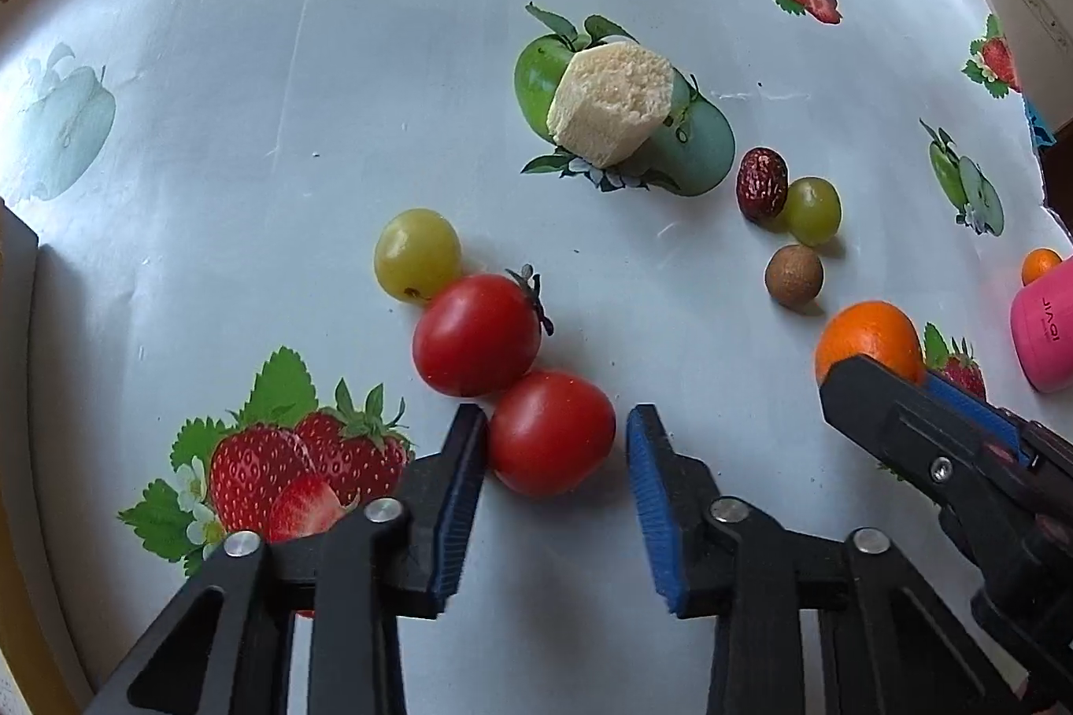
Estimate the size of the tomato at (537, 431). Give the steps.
True span ≈ 3.0 cm
Endpoints: (492, 416), (609, 455)
Span in the image = √((609 − 492)² + (455 − 416)²) = 123 px
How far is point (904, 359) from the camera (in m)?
0.10
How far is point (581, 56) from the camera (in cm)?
13.5
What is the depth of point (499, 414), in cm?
11.3
